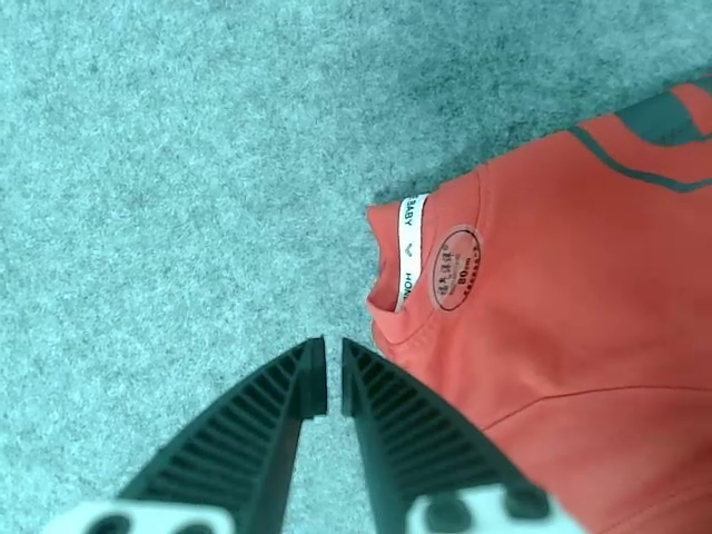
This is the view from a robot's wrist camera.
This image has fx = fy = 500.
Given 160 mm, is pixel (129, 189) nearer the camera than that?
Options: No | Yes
No

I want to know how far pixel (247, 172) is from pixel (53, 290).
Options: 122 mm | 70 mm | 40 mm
122 mm

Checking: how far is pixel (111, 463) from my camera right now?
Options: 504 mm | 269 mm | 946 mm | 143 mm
269 mm

